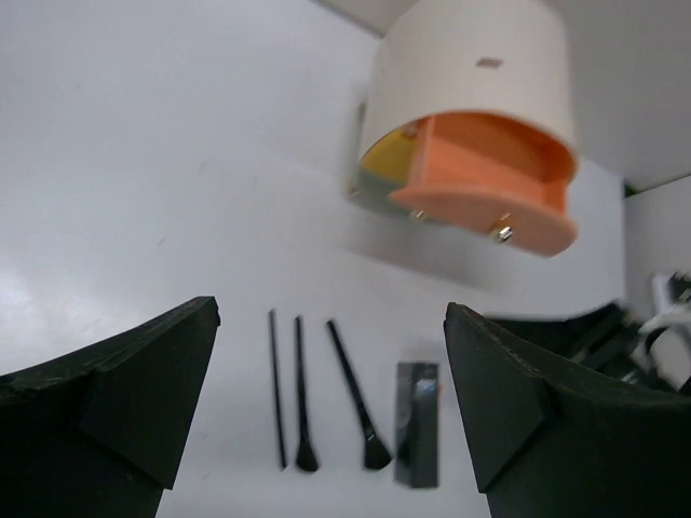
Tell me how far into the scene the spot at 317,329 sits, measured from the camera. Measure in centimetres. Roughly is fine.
Roughly 52 centimetres.
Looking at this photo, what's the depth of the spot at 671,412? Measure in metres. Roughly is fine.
Roughly 0.05 metres.
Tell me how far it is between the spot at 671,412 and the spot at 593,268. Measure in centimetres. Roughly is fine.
Roughly 85 centimetres.
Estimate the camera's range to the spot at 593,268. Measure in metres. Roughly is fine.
Roughly 0.78 metres.
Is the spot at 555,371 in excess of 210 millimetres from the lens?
No.
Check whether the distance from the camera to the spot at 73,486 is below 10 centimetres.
Yes.
